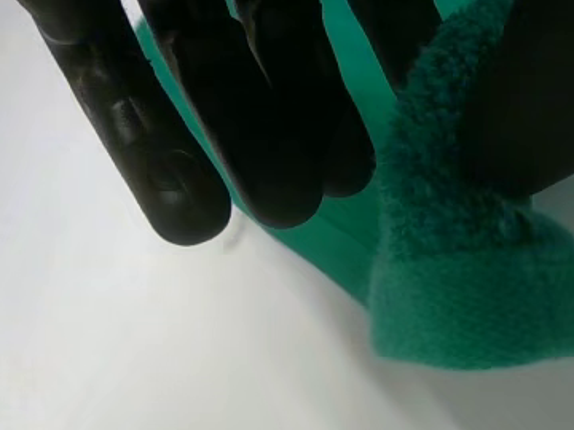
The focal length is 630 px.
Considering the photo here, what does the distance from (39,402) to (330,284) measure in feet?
0.63

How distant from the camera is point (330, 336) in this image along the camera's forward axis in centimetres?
21.8

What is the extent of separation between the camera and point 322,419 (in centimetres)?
20.9

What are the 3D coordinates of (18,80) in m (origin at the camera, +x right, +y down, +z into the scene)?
(-0.211, -0.107, 0.522)

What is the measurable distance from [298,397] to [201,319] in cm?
6.4

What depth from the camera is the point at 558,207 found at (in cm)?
17.8

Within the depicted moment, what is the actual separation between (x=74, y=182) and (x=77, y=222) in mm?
33

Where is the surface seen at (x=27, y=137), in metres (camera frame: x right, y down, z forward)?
(-0.183, -0.055, 0.467)

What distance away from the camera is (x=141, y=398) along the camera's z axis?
0.901ft

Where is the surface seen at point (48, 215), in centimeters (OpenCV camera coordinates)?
(-14.4, 0.1, 39.8)

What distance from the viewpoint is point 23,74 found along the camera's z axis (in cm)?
51.9

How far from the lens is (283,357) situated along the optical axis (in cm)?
22.9

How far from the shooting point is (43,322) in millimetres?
355

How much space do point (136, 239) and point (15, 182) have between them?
178mm

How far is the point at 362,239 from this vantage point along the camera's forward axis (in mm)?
221

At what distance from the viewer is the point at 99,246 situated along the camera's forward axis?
34.2cm

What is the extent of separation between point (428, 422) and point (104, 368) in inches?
6.82
